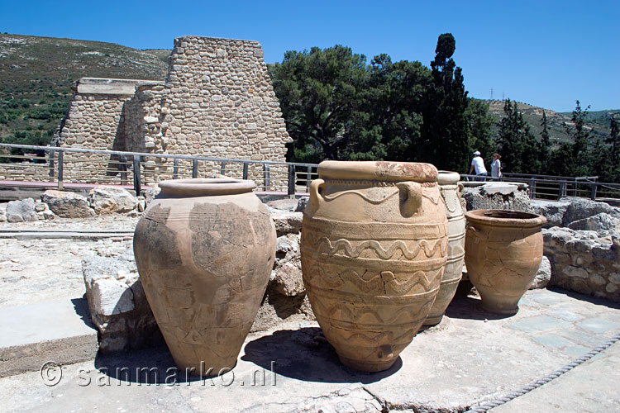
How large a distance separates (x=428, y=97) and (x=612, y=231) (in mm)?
13641

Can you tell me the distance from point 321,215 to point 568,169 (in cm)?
1827

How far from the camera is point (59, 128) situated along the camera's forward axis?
45.8 ft

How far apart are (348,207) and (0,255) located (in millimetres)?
4159

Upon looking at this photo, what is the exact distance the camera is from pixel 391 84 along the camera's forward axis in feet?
68.9

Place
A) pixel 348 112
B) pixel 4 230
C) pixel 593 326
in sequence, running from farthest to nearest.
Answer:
pixel 348 112 > pixel 4 230 > pixel 593 326

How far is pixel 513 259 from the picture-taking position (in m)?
3.98

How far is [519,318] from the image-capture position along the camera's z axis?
162 inches

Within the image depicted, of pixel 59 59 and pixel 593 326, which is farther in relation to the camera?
pixel 59 59

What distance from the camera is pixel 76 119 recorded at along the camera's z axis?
1273 centimetres

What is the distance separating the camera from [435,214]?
271cm

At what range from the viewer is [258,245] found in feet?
8.42

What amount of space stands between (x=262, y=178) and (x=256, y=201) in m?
9.69

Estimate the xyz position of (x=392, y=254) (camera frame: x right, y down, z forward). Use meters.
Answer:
(0.45, 0.27, 2.55)

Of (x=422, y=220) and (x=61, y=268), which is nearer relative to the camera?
(x=422, y=220)

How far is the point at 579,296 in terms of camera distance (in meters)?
4.86

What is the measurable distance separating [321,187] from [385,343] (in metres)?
1.00

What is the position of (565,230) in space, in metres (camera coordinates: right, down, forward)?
(2.93, 0.27, 5.34)

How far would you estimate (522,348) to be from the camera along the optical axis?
3.45 m

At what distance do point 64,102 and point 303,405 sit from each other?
37333 mm

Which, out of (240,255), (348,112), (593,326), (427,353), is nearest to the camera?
(240,255)

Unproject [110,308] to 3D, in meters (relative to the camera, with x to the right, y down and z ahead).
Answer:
(-1.20, 0.61, 2.79)

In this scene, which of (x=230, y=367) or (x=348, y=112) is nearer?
(x=230, y=367)
